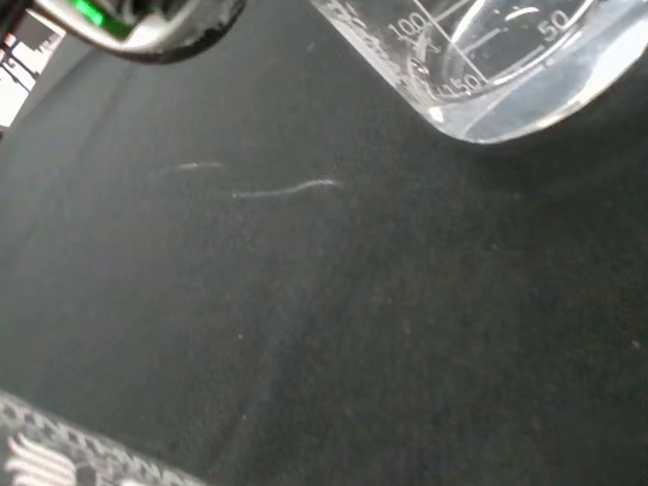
Estimate the true distance between the spot at (43, 163) and the spot at (294, 205). (in meters)

0.32

camera to the spot at (447, 117) longer than camera to the spot at (577, 460)?

yes

Let me know the depth of the spot at (634, 215). (in meters)

0.13

What's the distance from my viewpoint to the spot at (340, 368)? (in meters)

0.16

i need the depth for the spot at (294, 205)
(in meters)

0.22

the depth at the spot at (37, 316)? (in meters)

0.33

